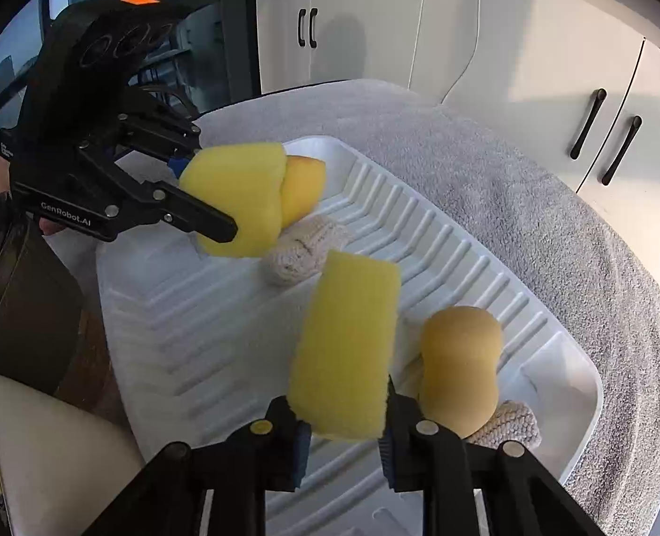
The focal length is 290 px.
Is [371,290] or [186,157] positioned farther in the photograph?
[186,157]

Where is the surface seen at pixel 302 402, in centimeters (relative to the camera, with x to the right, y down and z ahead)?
(-0.9, 4.0, 8.0)

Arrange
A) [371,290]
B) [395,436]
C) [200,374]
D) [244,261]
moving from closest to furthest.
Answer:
[395,436], [371,290], [200,374], [244,261]

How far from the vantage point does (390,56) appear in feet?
1.602

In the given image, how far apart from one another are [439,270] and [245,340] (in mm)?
120

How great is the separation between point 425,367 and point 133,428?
13.1 cm

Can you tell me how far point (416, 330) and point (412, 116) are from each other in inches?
12.31

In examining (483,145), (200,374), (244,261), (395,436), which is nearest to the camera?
(395,436)

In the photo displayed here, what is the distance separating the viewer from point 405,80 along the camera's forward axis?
19.61 inches

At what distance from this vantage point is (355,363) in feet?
0.261

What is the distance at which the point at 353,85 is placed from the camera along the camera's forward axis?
422 mm

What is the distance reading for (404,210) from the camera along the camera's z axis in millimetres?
181

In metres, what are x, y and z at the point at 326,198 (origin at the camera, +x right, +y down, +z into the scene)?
(-0.003, -0.053, 0.214)

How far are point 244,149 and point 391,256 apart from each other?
0.358 ft

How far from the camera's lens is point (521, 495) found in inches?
1.58

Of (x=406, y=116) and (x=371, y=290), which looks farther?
(x=406, y=116)

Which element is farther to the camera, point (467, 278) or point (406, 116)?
point (406, 116)

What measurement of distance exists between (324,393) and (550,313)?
0.127m

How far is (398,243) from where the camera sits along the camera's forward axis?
0.612 feet

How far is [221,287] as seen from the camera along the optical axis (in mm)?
164

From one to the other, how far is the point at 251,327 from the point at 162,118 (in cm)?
15.2

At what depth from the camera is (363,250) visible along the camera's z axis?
0.183m

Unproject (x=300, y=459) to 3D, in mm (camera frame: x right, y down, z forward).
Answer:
(-9, 53, 67)
